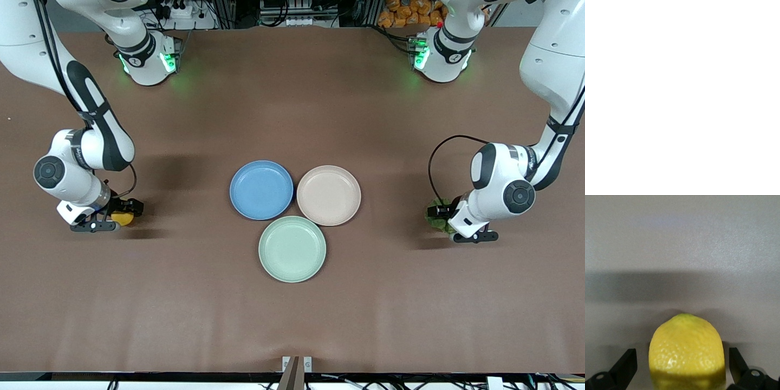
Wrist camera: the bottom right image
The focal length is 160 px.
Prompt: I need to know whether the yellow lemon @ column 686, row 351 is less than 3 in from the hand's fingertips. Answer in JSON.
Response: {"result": true}

